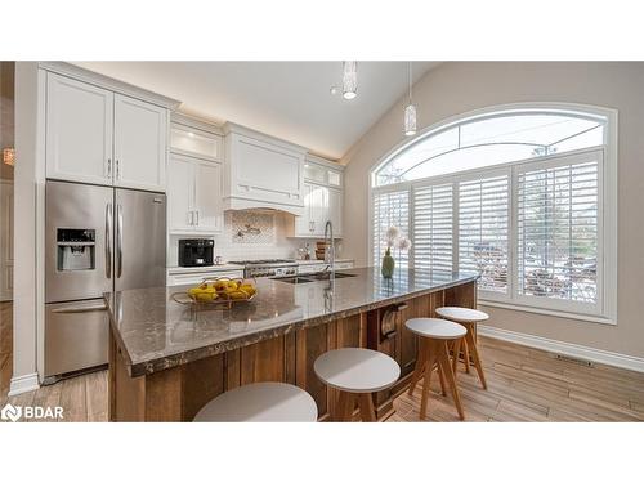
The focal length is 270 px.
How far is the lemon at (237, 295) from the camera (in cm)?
116.4
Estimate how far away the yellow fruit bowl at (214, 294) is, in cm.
116.5
